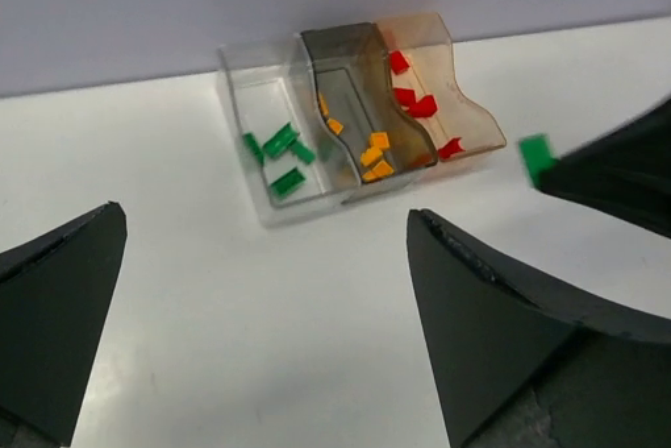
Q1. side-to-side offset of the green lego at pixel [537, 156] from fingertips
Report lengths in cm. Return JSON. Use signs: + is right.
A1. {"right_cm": 15.9}

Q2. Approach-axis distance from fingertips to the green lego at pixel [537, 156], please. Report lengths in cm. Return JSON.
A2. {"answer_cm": 12.0}

